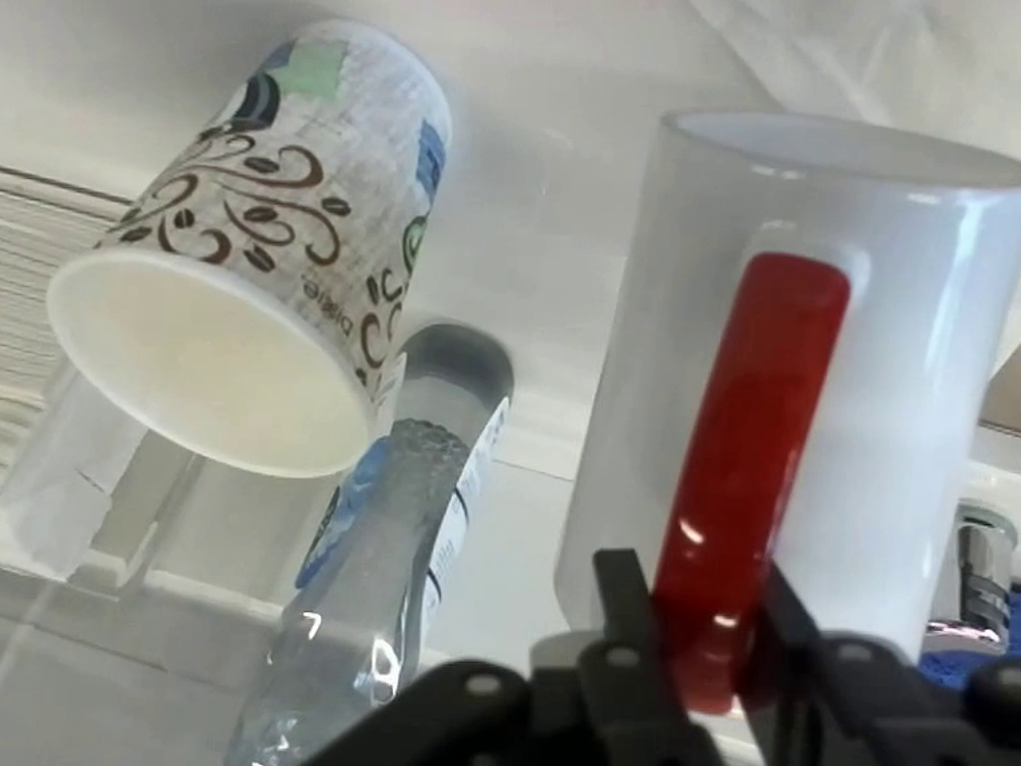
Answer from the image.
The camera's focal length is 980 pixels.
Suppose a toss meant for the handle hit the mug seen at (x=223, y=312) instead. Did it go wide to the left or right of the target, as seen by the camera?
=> left
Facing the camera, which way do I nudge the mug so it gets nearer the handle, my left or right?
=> left
